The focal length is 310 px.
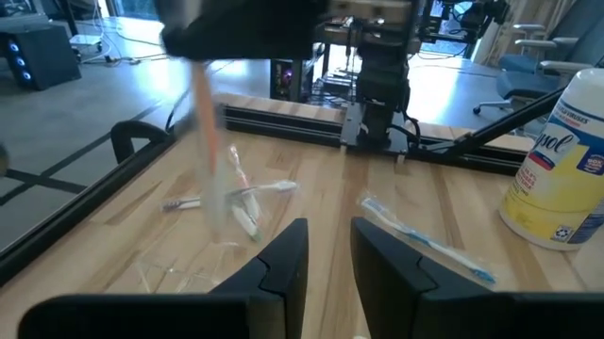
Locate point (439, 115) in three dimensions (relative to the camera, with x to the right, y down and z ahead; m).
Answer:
(1.227, -0.519, 2.760)

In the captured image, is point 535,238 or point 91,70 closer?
point 535,238

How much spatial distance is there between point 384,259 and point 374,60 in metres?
0.48

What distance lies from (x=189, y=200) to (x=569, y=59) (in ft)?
8.94

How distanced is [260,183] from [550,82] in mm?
2504

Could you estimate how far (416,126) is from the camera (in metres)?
0.59

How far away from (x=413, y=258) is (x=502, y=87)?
253.8 centimetres

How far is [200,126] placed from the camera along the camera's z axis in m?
0.15

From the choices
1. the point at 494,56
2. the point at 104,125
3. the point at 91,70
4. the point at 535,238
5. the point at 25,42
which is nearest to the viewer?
the point at 535,238

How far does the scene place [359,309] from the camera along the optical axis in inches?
12.40

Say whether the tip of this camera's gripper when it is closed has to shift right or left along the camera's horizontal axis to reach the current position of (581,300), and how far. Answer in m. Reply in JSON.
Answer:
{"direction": "right", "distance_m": 0.022}

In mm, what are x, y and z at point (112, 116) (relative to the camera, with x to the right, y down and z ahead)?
(-1553, -458, 2463)

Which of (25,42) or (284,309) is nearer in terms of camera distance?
(284,309)

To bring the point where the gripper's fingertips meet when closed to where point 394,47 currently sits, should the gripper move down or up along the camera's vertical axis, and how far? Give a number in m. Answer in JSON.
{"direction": "up", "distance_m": 0.213}

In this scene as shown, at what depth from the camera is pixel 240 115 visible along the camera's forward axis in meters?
0.65

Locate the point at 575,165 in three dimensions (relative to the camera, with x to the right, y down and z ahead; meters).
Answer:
(0.308, -0.008, 0.343)

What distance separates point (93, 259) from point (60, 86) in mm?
3427

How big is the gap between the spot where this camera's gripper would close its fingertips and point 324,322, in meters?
0.23

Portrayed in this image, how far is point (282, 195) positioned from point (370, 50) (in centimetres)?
27.1

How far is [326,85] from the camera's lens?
260.2cm

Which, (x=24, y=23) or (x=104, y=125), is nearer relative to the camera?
(x=104, y=125)

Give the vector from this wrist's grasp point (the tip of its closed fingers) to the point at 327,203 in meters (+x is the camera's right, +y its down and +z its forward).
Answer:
(0.025, 0.027, 0.343)

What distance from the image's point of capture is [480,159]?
553mm

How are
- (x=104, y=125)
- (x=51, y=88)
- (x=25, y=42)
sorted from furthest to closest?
(x=51, y=88)
(x=25, y=42)
(x=104, y=125)

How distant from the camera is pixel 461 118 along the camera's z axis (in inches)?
107.53

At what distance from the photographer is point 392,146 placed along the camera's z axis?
561 mm

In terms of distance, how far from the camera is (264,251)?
0.252ft
